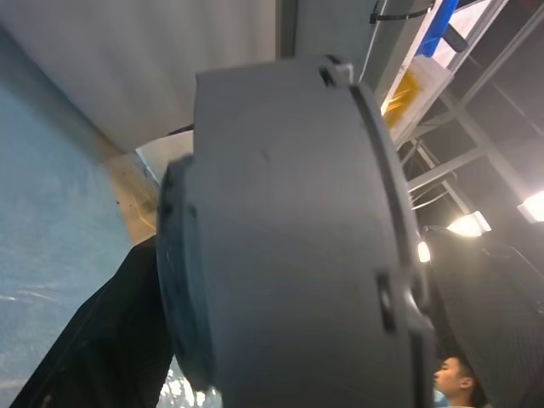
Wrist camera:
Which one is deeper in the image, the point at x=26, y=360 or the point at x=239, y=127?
The point at x=26, y=360 is the farther one.

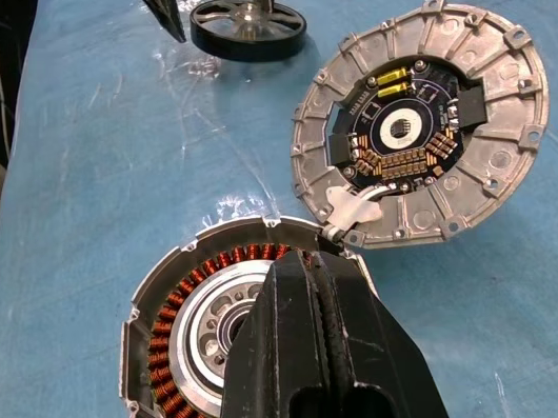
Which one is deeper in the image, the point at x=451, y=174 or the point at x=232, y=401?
The point at x=451, y=174 is the farther one.

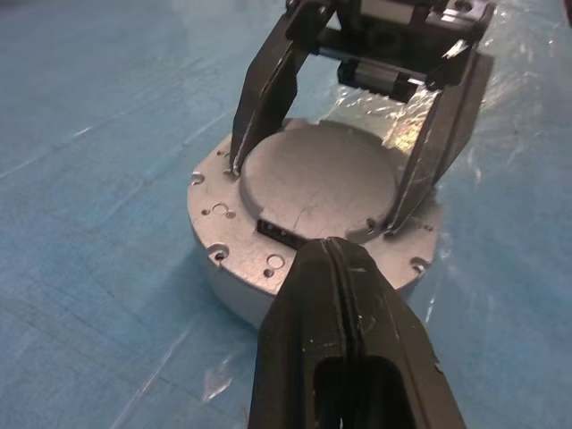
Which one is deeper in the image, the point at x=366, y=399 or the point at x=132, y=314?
The point at x=132, y=314 is the farther one.

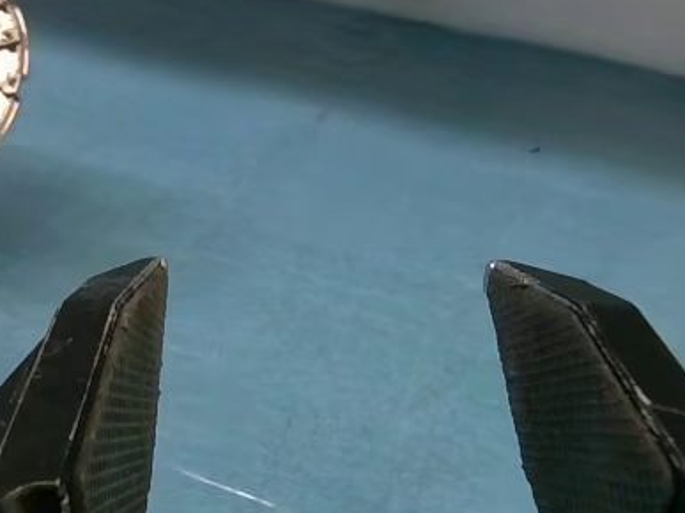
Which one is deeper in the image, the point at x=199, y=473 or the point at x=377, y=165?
The point at x=377, y=165 is the farther one.

